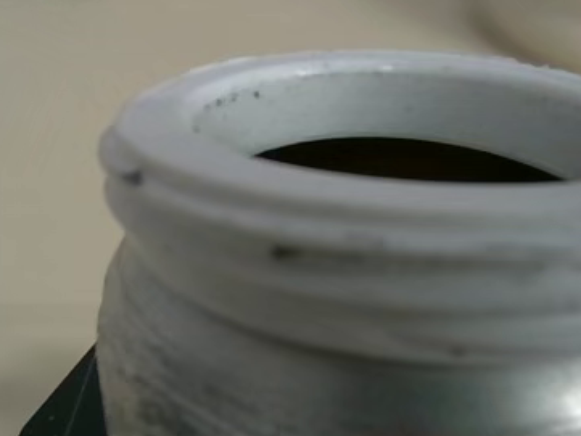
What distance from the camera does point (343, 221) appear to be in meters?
0.070

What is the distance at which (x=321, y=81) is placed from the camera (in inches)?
3.08

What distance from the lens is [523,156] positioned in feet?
0.247

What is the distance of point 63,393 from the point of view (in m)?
0.073

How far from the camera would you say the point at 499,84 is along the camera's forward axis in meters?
0.078

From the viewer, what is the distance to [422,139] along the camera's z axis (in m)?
0.073

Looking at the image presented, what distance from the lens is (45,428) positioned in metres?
0.068

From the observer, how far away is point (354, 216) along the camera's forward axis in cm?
7.0
